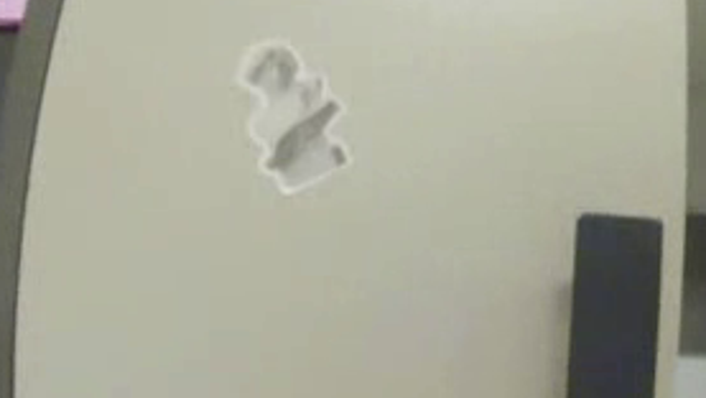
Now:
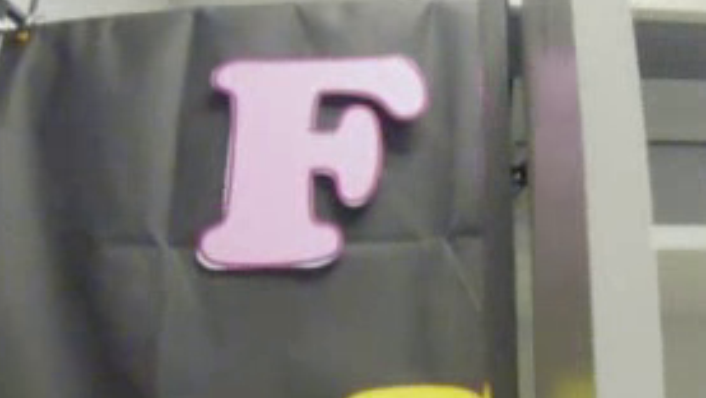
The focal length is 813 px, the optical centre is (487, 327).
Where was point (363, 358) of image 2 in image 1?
hidden
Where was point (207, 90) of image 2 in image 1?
out of view
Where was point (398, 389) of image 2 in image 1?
hidden
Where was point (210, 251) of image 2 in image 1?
out of view
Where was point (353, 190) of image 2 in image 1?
out of view
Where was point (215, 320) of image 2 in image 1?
out of view
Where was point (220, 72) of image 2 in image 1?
out of view
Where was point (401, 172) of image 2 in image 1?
out of view
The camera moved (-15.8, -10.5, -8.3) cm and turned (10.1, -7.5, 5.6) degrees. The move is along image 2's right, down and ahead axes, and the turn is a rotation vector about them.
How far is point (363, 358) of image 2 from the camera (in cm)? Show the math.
In image 1: hidden, so can't triangulate
Depth by eye: about 87.4 cm
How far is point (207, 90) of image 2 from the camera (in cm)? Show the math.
In image 1: out of view, so can't triangulate
Depth by eye: about 96.9 cm
